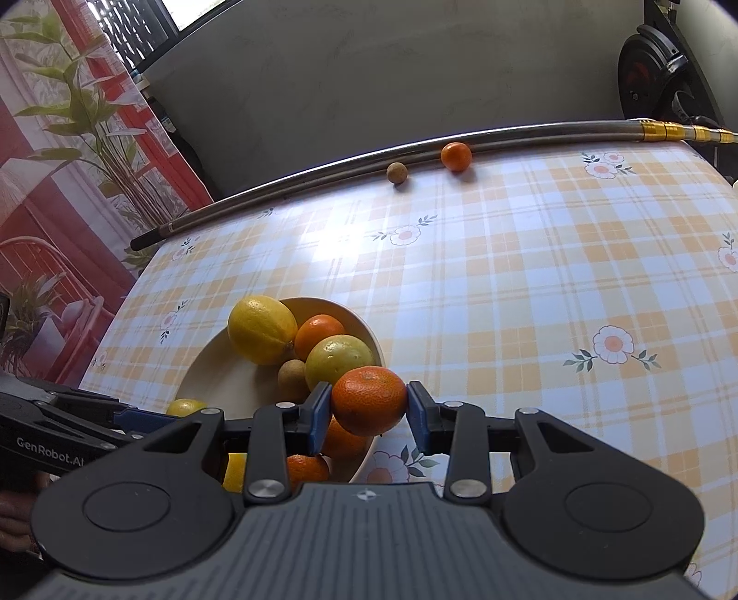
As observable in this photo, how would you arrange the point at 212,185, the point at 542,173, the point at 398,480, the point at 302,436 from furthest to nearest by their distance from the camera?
the point at 212,185 → the point at 542,173 → the point at 398,480 → the point at 302,436

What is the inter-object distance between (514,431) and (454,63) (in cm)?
140.4

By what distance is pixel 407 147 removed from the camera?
1.367ft

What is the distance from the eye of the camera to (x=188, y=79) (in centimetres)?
120.9

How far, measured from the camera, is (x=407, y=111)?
1.264 metres

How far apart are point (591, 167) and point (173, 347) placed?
53.0 cm

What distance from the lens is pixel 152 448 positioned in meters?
0.066

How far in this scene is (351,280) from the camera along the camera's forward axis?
12.75 inches

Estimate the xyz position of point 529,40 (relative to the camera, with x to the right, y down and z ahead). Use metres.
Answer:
(0.610, -0.993, 0.902)

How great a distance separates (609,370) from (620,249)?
0.117 m

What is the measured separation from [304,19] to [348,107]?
1.453 ft

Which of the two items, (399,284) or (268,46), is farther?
(268,46)

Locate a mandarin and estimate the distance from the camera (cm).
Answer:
[369,400], 12.9 cm

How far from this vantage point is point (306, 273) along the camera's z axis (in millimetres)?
358

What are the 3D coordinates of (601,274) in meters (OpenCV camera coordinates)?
(0.185, -0.024, 0.225)

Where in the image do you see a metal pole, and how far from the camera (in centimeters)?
[323, 171], 46.6 centimeters

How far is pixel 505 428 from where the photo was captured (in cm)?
8.6

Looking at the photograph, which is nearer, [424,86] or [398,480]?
[398,480]

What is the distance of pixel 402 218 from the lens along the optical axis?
360mm
